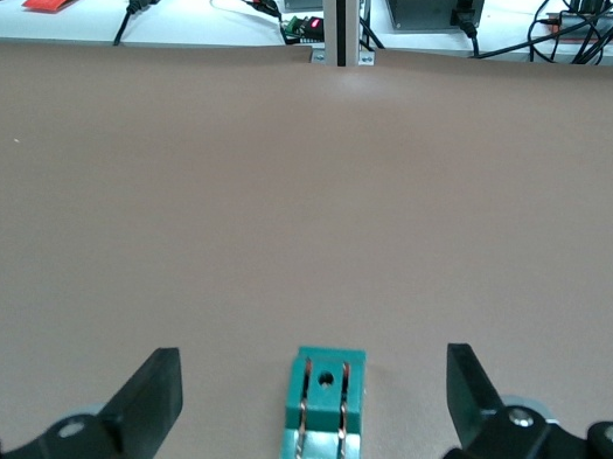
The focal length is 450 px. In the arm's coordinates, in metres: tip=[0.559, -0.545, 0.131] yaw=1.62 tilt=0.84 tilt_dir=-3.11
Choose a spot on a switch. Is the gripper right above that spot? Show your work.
Switch: pixel (322, 404)
Going straight down, the gripper lands at: (325, 429)
Error right in the image ≈ -0.002 m
Error up in the image ≈ 0.010 m
Image right, in the arm's axes = (cos(yaw), sin(yaw)) = (cos(1.62), sin(1.62)) = (-0.049, 0.999)
Image up, in the arm's axes = (-sin(yaw), cos(yaw)) = (-0.999, -0.049)
Move = error right × image right + error up × image up = -0.002 × (-0.049, 0.999) + 0.010 × (-0.999, -0.049) = (-0.010, -0.002) m
Target = tip + move = (0.559, -0.545) + (-0.010, -0.002) = (0.549, -0.547) m
Length of the move = √((-0.010)² + (-0.002)²) = 0.010 m
Lined up (within 0.02 m)? 0.010 < 0.02, so yes
